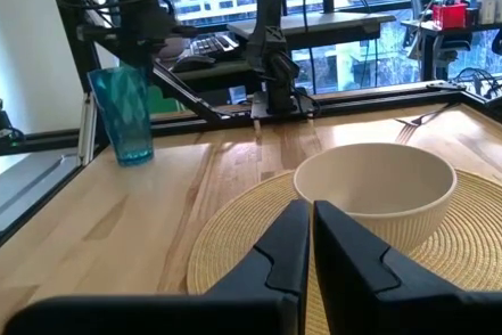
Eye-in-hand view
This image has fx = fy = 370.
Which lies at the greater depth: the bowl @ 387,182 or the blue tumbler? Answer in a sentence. Out of the bowl @ 387,182 and the blue tumbler, the one further from the camera is the blue tumbler.
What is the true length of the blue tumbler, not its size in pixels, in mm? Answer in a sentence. The overall length of the blue tumbler works out to 166 mm.
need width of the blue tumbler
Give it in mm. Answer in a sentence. The span of the blue tumbler from edge to edge is 76 mm.
